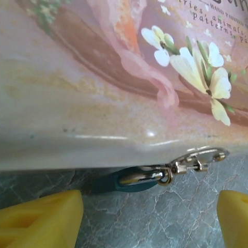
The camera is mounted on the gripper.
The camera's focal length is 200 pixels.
To aim directly at the silver clasp at (199, 159), the end effector must shift, in its own camera frame, up.
To aim directly at the pink illustrated box at (114, 93), the end effector must shift, in its own camera frame, up.
The sideways correction needed to align the end effector with the pink illustrated box at (114, 93) is 0.008 m left.
The lateral move that lines the hand up with the silver clasp at (199, 159) is 0.017 m right.
